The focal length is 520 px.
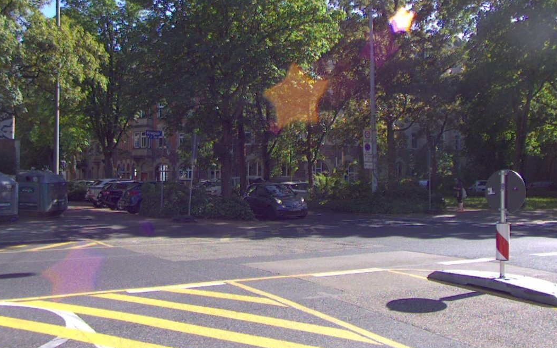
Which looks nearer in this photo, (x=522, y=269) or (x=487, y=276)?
(x=487, y=276)

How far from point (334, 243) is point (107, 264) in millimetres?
5628

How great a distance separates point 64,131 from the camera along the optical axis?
144 ft

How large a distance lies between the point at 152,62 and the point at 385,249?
42.9 feet

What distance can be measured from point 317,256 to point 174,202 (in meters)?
10.2

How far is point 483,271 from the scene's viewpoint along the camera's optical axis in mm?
7636

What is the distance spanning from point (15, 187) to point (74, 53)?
36.0 ft

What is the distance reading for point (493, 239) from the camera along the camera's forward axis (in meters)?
7.74

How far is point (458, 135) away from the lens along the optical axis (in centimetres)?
6071

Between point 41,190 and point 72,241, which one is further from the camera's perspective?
point 41,190

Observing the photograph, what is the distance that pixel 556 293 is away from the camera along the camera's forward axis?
22.2 feet

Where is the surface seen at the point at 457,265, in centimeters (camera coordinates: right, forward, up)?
(300, 935, -149)

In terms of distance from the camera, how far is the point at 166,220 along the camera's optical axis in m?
17.1

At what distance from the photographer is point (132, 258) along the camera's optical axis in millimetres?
9353

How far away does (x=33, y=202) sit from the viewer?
17.0 m

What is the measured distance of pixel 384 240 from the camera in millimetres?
13165

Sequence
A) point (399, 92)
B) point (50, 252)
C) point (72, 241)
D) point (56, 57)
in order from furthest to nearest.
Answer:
point (399, 92), point (56, 57), point (72, 241), point (50, 252)

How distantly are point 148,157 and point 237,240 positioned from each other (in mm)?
50603

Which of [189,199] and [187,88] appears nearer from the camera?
[187,88]

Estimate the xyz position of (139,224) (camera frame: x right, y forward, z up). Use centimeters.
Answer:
(-437, 1599, -152)

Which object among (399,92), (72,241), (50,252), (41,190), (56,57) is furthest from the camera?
(399,92)

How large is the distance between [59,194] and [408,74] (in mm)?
17770

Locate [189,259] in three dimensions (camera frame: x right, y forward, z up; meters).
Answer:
(-1.63, 9.35, -1.49)
